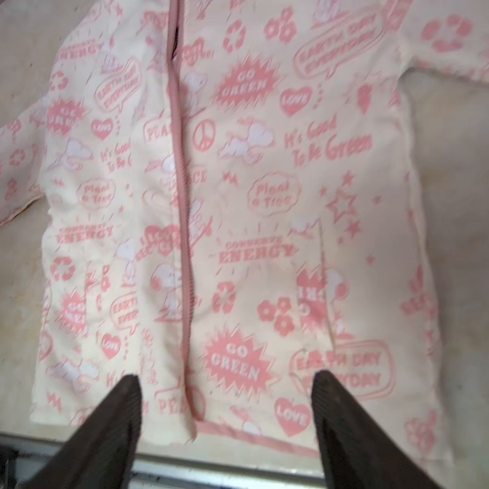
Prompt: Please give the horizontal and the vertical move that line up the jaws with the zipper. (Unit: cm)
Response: Left by 5.8 cm, up by 9.6 cm.

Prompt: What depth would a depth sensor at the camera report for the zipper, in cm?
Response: ~30.8 cm.

